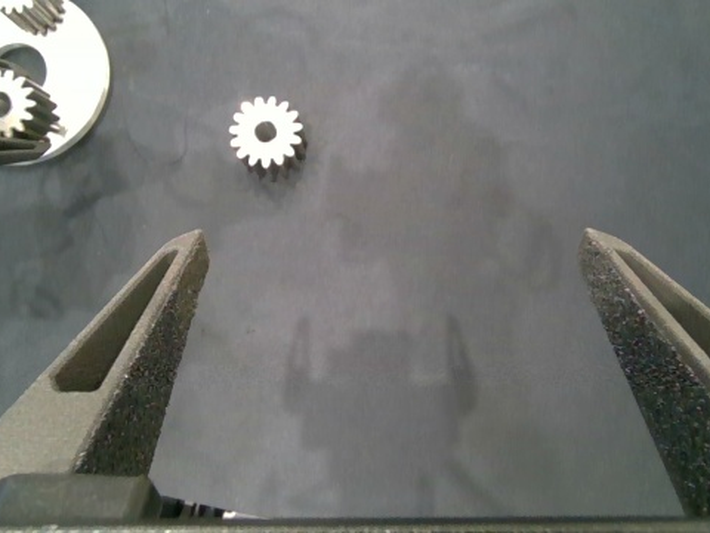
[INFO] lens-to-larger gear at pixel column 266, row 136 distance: 33.9 cm
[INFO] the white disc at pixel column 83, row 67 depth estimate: 35.8 cm
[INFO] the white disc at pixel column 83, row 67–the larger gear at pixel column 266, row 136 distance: 15.6 cm
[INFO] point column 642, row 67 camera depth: 35.5 cm
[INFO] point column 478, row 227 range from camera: 34.5 cm
